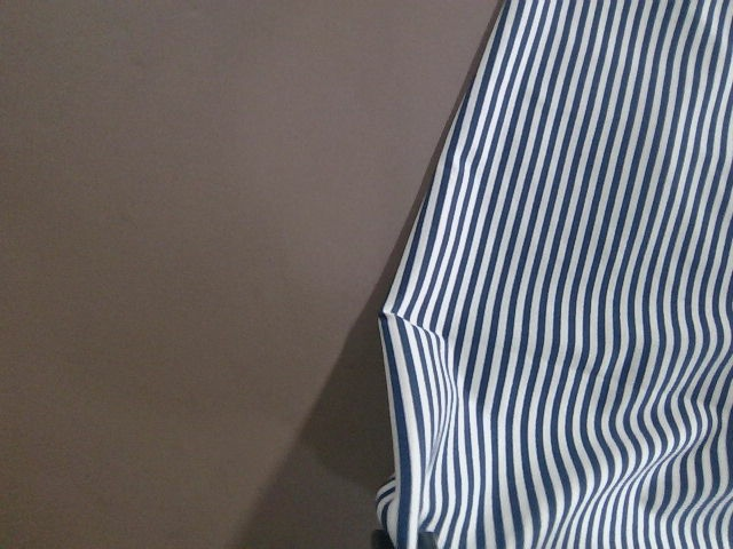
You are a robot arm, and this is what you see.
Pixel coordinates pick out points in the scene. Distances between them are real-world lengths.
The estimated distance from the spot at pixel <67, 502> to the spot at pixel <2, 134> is 15.1 centimeters.
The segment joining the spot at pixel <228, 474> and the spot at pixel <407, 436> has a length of 8.6 centimeters.
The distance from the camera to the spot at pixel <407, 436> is 17.0 centimeters.
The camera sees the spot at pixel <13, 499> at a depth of 20.6 centimeters.
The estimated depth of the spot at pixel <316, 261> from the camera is 22.3 centimeters.
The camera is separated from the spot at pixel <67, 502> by 20.7 centimeters.
